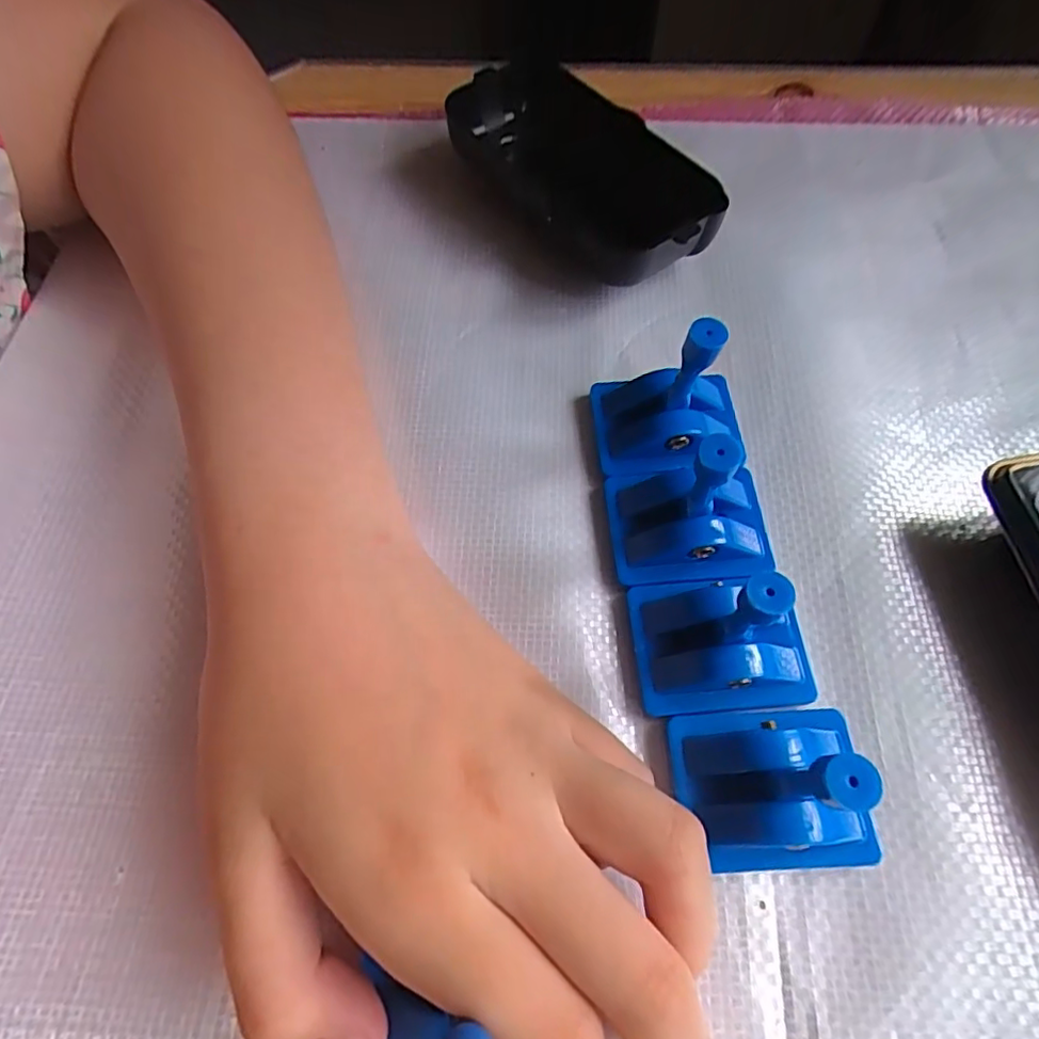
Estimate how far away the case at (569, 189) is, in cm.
22.4
